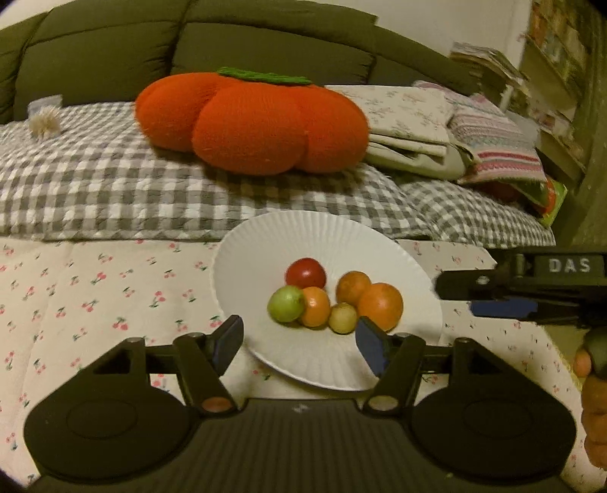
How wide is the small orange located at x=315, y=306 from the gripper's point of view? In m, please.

~0.021 meters

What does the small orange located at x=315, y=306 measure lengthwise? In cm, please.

~3.4 centimeters

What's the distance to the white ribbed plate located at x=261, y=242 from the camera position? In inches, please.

~10.9 inches

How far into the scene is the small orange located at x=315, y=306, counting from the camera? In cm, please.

~22.7 centimeters

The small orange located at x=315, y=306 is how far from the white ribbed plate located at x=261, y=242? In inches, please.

~3.5 inches

